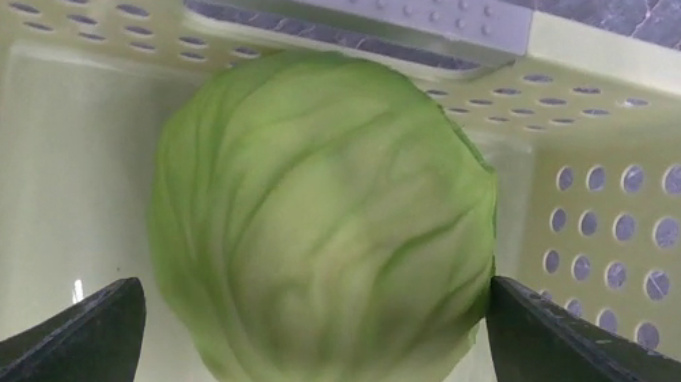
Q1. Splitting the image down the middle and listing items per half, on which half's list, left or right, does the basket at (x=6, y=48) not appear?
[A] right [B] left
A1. [A]

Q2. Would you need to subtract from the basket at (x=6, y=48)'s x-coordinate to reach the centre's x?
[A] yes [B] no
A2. [B]

